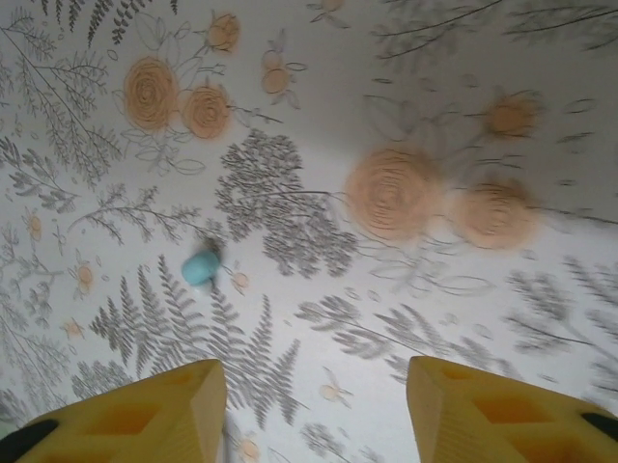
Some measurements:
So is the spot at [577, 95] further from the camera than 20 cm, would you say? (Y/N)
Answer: N
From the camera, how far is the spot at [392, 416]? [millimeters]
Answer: roughly 178 mm
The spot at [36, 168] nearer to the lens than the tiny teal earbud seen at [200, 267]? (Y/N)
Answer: N
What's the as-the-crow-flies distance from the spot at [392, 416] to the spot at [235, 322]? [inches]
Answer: roughly 3.7 in
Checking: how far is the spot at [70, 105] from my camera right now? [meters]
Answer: roughly 0.237 m
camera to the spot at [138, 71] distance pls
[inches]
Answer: roughly 8.4 in
